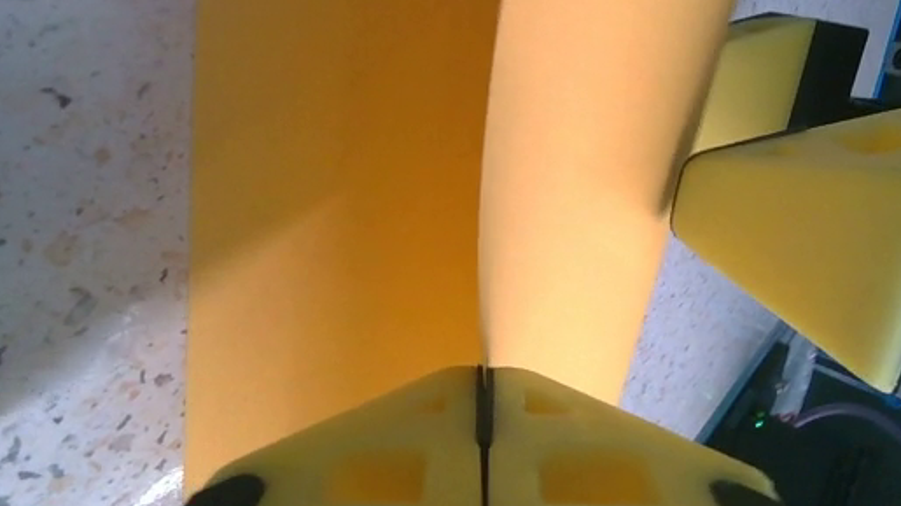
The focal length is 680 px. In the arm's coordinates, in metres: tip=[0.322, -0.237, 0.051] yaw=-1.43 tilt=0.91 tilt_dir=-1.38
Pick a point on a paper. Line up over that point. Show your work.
Paper: pixel (371, 32)
Going straight down, the gripper lands at: (334, 314)
Error right in the picture ~ 0.010 m
Error up in the picture ~ 0.045 m
Picture right, in the arm's axes = (cos(yaw), sin(yaw)) = (cos(-1.43), sin(-1.43)) = (0.140, -0.990)
Picture up, in the arm's axes = (-sin(yaw), cos(yaw)) = (0.990, 0.140)
Move = error right * picture right + error up * picture up = 0.010 * (0.140, -0.990) + 0.045 * (0.990, 0.140) = (0.046, -0.004) m
Target = tip + move = (0.322, -0.237) + (0.046, -0.004) = (0.368, -0.241) m
Distance to move = sqrt(0.046**2 + (-0.004)**2) = 0.046 m
Lined up before moving (within 0.02 m)? 0.046 >= 0.02, so no
